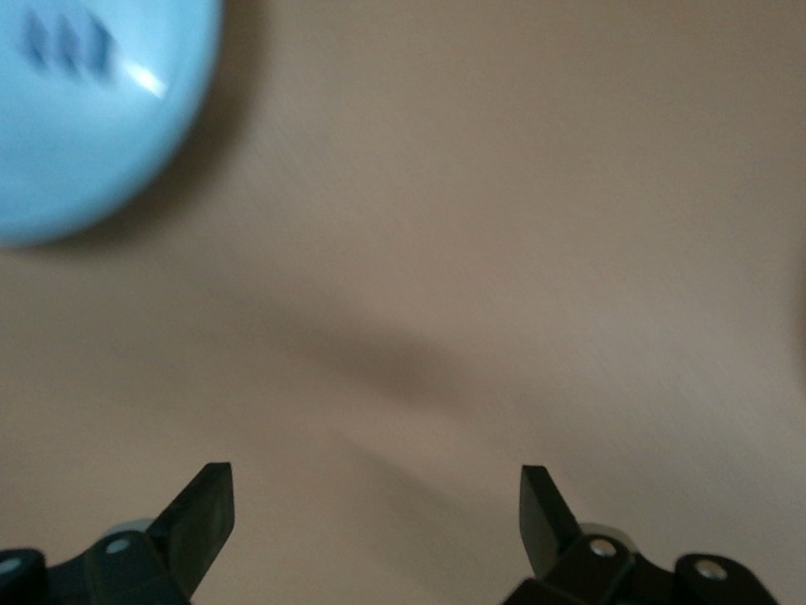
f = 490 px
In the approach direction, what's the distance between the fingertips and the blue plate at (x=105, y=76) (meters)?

around 0.055 meters

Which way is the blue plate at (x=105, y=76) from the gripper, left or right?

left

